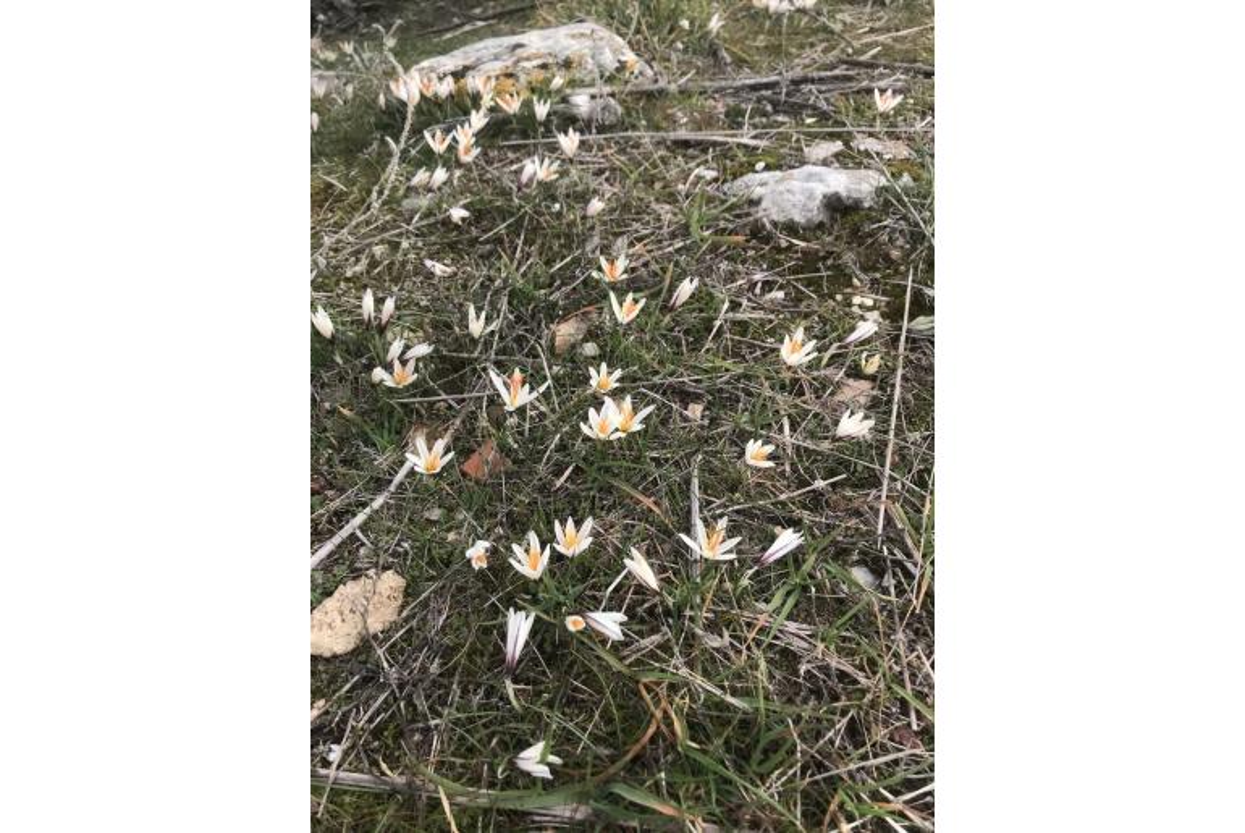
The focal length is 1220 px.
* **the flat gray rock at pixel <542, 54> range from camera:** 1.84 m
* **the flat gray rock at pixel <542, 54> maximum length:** 0.35 m
